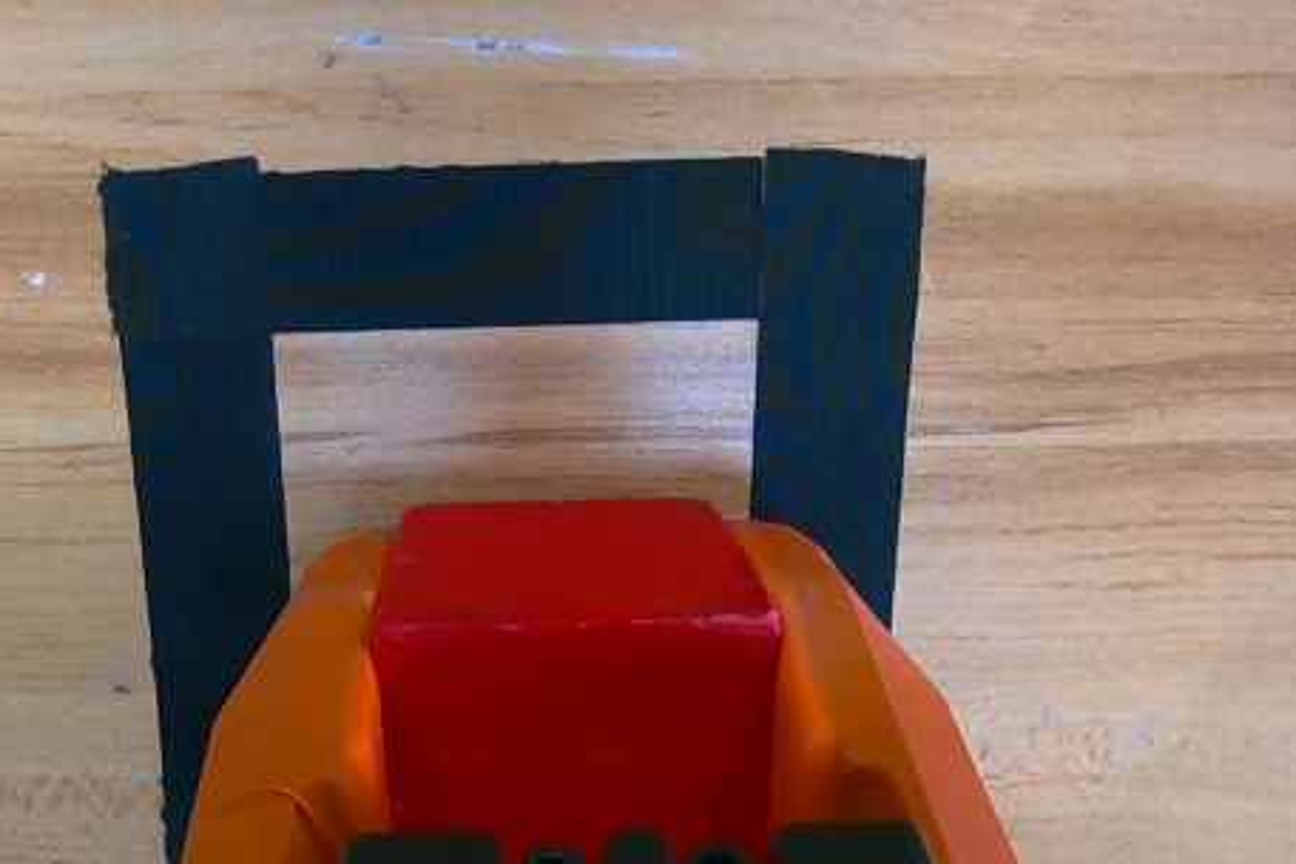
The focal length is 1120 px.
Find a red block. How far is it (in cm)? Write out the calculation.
Pixel: (572, 655)
Edge pixels: (380, 687), (774, 678)
Span in the image = √((774 − 380)² + (687 − 678)²) = 394 px
Physical span ≈ 3.9 cm
Distance from the camera = focal length × physical span / span in the image = 1120 × 3.9 / 394 = 11.1 cm
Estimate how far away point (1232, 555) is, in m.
0.149
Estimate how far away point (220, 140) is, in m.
0.138
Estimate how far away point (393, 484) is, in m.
0.149
